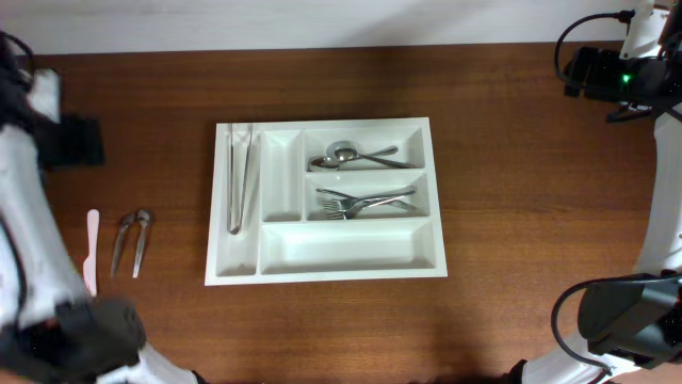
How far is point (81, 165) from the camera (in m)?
0.630
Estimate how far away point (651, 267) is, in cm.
44.7
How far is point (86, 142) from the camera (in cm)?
64.4
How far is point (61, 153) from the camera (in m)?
0.615
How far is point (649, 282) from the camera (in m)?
0.427
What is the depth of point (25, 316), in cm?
41.0
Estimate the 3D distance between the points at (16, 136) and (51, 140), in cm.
13.8
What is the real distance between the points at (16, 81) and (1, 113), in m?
0.062
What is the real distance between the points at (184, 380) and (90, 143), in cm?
34.1
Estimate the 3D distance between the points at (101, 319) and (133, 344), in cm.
6.2
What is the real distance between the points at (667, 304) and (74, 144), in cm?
67.5
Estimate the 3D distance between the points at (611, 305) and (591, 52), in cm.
36.4
